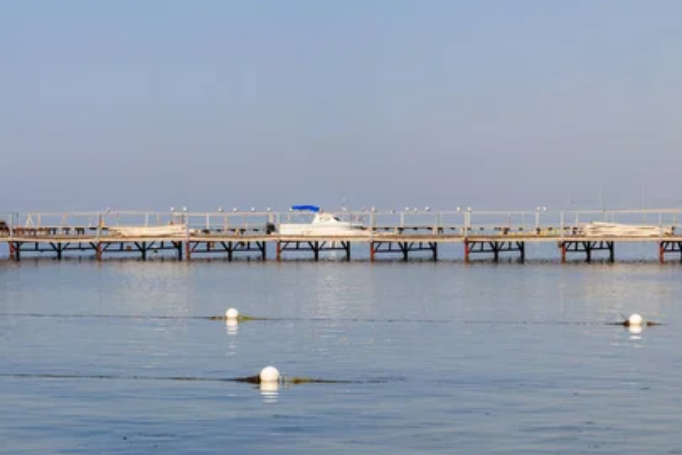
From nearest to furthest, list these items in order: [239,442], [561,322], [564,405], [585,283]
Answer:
[239,442] → [564,405] → [561,322] → [585,283]

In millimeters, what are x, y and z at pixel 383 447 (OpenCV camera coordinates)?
(686, 3591, 24197)

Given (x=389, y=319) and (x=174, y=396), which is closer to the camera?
(x=174, y=396)

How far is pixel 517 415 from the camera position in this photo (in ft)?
90.7

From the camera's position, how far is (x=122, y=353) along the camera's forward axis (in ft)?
130

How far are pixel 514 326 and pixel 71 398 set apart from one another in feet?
69.5

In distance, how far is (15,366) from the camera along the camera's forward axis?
119 feet

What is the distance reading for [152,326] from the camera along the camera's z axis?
159 feet

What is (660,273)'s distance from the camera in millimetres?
79676

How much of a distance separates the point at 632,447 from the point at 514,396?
250 inches

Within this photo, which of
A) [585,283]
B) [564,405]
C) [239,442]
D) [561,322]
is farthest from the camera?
[585,283]

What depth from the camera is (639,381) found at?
32771 mm

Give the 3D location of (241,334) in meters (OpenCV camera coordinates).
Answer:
(-3.05, 3.28, 45.15)

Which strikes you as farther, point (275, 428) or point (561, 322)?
point (561, 322)

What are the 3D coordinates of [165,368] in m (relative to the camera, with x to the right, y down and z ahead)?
(-4.26, 3.42, 35.78)

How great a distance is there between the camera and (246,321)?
1977 inches

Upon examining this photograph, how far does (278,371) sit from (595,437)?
10.5 metres

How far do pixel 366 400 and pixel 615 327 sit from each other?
1880 centimetres

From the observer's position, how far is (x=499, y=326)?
48.1 m

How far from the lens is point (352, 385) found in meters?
32.4

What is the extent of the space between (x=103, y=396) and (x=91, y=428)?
14.2ft

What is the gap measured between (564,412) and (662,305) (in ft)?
95.8

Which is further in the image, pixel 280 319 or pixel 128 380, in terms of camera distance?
pixel 280 319
